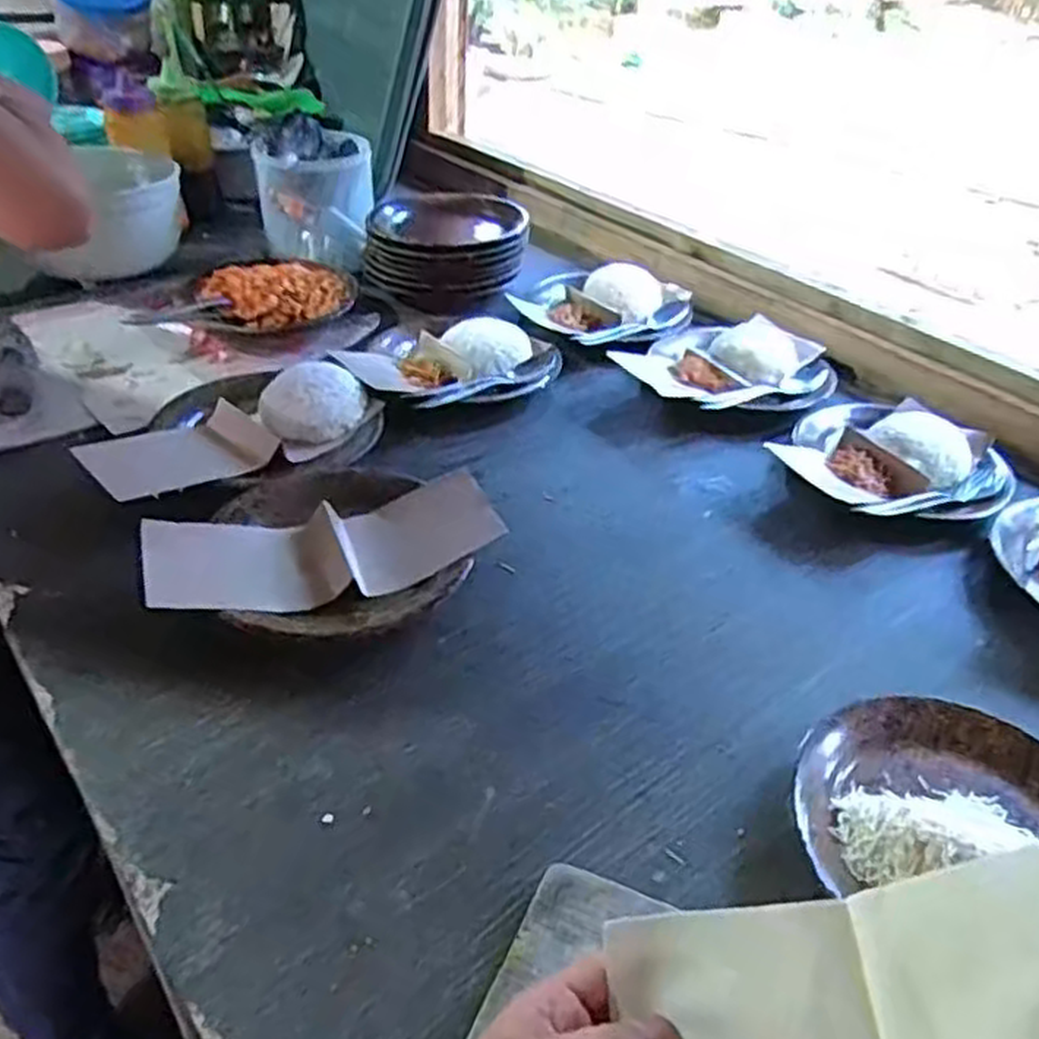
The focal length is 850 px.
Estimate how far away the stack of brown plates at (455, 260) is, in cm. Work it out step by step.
Endpoints: (361, 252), (524, 252)
Real size ≈ 20.4 cm
Size in the image = 524 − 361 = 163 px
Depth = focal length × real size ÷ size in the image = 850 × 20.4 ÷ 163 = 106.4 cm
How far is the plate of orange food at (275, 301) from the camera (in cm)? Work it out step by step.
Endpoints: (194, 296), (356, 296)
Real size ≈ 18.0 cm
Size in the image = 356 − 194 = 162 px
Depth = focal length × real size ÷ size in the image = 850 × 18.0 ÷ 162 = 94.4 cm
